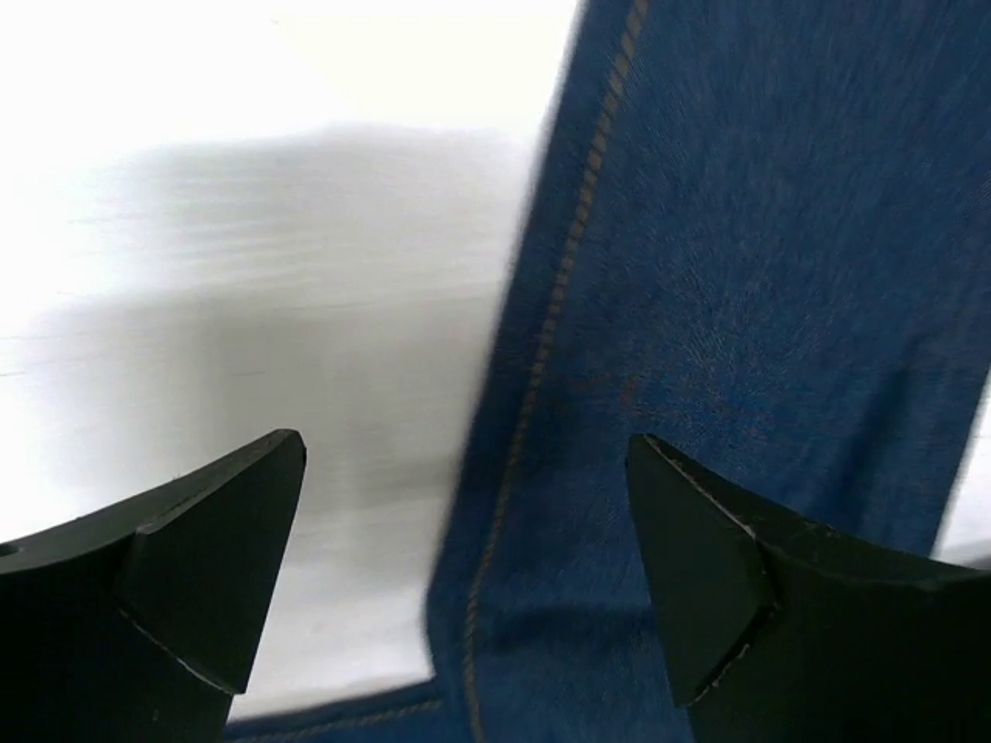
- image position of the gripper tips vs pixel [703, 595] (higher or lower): higher
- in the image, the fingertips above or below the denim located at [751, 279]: below
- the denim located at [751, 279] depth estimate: 18.2 cm
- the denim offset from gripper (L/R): right by 8.5 cm
